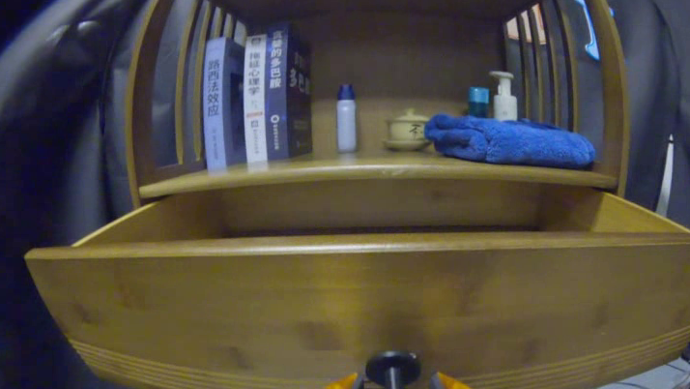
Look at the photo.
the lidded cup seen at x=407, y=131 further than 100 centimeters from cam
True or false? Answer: false
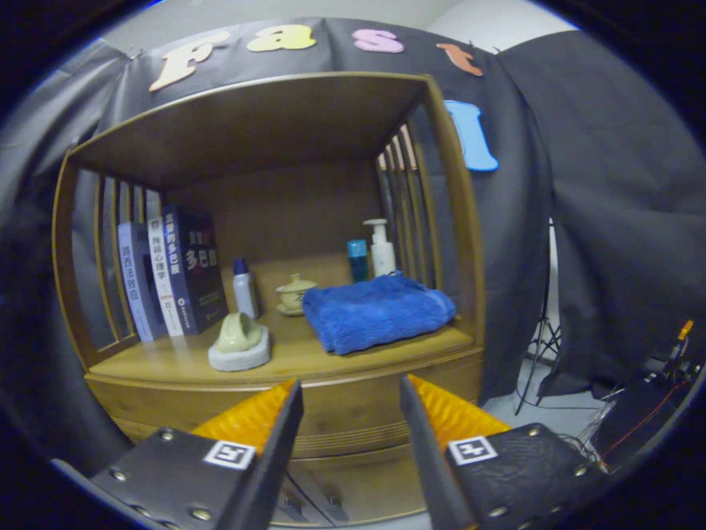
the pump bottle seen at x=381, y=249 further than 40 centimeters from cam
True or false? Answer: true
